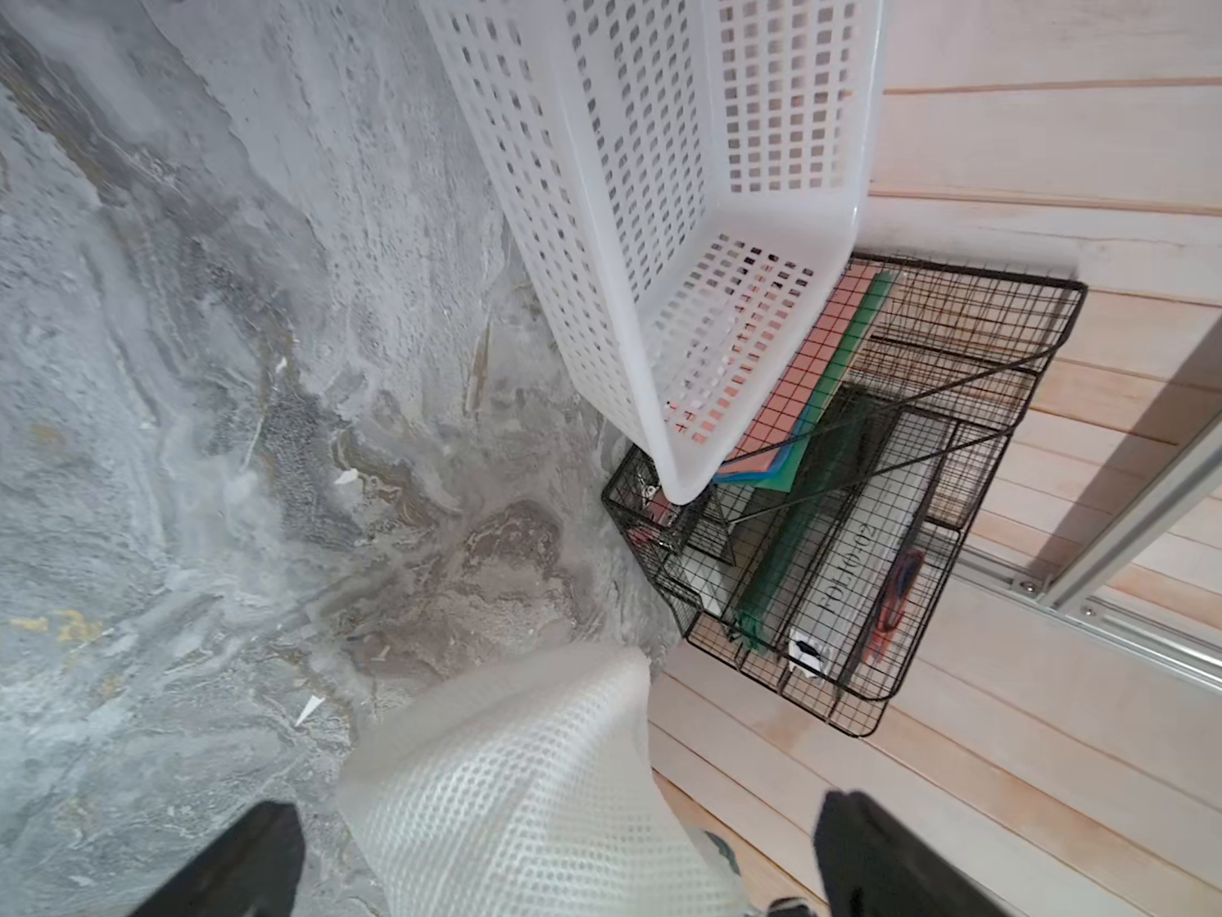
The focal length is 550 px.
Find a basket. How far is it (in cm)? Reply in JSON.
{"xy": [800, 578], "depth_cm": 56.2}
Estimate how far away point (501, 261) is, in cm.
29.9
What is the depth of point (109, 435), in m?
0.195
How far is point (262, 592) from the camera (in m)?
0.263
